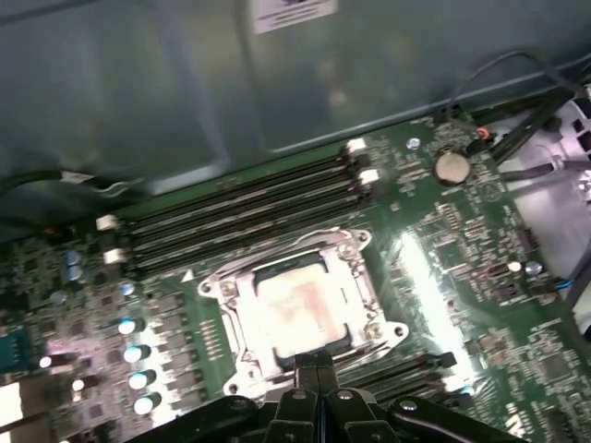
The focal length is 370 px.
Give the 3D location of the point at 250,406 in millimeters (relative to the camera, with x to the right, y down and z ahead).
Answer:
(-12, 52, 104)

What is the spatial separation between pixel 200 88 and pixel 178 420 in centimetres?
12.0

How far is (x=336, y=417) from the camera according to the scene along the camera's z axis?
3.81 inches

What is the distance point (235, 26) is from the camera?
124 mm

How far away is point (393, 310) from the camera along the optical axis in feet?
0.67

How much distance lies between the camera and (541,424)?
0.620 feet

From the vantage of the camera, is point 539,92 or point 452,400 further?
point 539,92

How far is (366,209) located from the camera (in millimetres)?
219

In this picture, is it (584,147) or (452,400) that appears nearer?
(452,400)

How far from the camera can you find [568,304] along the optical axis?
18.9 cm

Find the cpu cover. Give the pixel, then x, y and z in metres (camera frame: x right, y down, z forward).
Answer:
(242, 313), at (-0.028, 0.048, 0.198)

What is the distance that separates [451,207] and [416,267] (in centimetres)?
4.4

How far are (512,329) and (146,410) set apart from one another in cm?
20.0

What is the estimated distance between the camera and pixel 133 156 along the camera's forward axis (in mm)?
183

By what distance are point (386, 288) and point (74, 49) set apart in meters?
0.18

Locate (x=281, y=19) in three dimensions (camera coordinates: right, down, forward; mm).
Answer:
(-4, -72, 127)

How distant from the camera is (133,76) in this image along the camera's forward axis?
0.13 meters

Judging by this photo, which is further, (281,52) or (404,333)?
(404,333)
